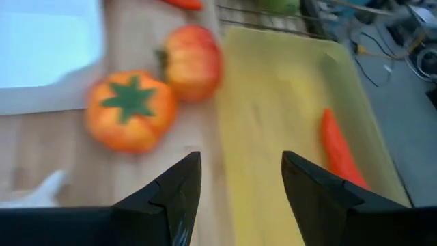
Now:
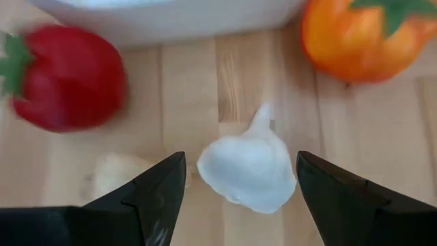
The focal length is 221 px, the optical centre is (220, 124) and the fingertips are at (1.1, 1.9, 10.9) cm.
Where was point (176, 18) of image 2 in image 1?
out of view
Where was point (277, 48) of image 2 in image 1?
[80, 126]
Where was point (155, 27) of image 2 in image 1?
out of view
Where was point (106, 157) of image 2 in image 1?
out of view
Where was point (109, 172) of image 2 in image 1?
out of view
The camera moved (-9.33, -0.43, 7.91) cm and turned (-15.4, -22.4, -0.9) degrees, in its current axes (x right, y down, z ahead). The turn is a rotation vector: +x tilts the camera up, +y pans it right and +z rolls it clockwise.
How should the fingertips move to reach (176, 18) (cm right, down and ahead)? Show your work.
Same point in image 1: out of view, so can't triangulate
Depth by eye ≈ 13.8 cm
Right of the camera = (x − centre x) × depth / focal length = (176 − 220) × 13.8 / 221 = -2.7 cm
Down from the camera = (y − centre y) × depth / focal length = (18 − 124) × 13.8 / 221 = -6.6 cm
From the fingertips = (right, down, depth) − fingertips = (-2.7, -6.6, 13.8) − (1.1, 1.9, 10.9) = (-3.8, -8.5, 2.9) cm
Between the fingers? no
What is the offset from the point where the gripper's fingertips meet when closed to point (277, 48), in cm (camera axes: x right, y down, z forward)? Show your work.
Same point in image 1: (80, 126)
Lens distortion: small
Without the rotation = (80, 126) rotated by (15.4, 22.4, 0.9) degrees = (179, 67)
Parallax in x = 179 − 277 = -98 px
Pixels from centre = 179 − 220 = -41 px
Depth = (focal length × move right − pixels from centre × move ahead) / parallax = (221 × (-9.33) − (-41) × 7.91) / (-98) = (-2061.93 − (-324.31)) / (-98) = -1737.62 / (-98) = 17.7 cm
Right of the camera = (x − centre x) × depth / focal length = (277 − 220) × 17.7 / 221 = 4.6 cm
Down from the camera = (y − centre y) × depth / focal length = (48 − 124) × 17.7 / 221 = -6.1 cm
From the fingertips = (right, down, depth) − fingertips = (4.6, -6.1, 17.7) − (1.1, 1.9, 10.9) = (3.5, -8.0, 6.8) cm
Between the fingers? no
